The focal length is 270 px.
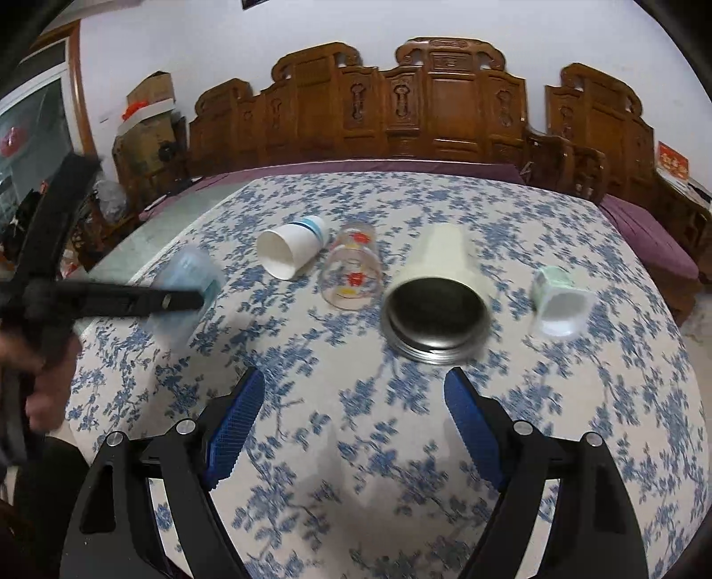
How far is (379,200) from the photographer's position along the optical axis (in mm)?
515

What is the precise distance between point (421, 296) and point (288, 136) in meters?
1.469

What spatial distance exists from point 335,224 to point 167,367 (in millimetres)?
340

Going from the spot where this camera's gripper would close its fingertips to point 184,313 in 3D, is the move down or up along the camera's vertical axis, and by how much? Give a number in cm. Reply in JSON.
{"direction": "up", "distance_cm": 2.6}

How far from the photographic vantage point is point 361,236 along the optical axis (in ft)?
0.996

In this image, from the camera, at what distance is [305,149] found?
131.3 cm

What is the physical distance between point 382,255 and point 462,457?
0.270m

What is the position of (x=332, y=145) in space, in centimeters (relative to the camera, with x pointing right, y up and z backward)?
(-11.6, 80.3, -125.8)

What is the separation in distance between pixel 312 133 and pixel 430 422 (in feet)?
4.851

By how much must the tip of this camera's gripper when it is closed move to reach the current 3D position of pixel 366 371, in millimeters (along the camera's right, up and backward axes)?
(10, -27, -109)

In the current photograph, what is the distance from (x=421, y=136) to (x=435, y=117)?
12.2cm

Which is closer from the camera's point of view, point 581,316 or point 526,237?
point 581,316

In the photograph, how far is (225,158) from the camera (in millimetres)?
1496

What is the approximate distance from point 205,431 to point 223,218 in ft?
1.974

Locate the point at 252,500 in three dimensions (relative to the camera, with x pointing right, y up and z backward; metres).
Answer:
(-0.077, -0.152, -0.156)

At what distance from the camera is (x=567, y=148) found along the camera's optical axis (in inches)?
19.25

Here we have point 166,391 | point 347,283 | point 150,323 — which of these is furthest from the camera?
point 347,283

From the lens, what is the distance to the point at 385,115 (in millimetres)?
1097

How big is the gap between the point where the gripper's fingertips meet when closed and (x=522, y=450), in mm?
84

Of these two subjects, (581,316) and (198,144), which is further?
(198,144)

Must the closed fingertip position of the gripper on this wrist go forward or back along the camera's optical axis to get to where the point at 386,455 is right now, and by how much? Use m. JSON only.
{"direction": "forward", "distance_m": 0.050}

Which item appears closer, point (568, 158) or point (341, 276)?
point (341, 276)

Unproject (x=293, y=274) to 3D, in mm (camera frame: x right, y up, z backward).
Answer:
(-77, 32, -338)

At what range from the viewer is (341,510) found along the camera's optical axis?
15.0cm

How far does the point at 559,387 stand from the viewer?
7.49 inches

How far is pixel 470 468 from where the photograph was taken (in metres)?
0.161

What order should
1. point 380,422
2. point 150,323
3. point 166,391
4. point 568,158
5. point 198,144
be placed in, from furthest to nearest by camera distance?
point 198,144 > point 568,158 > point 166,391 > point 380,422 > point 150,323
